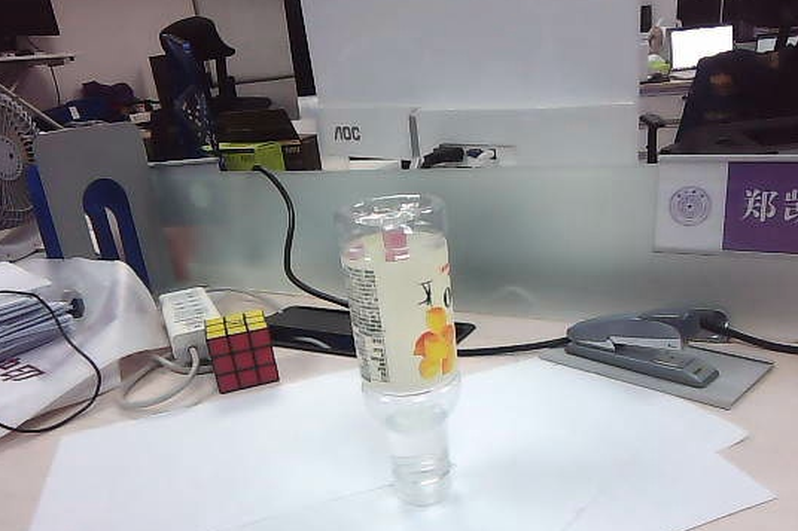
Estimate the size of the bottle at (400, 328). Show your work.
True size ~ 20.3 cm
Edges: (389, 197), (417, 505)
Size in the image = sqrt((417 - 389)**2 + (505 - 197)**2) = 309 px
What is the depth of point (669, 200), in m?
0.626
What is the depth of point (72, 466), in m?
0.553
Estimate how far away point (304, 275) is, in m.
0.890
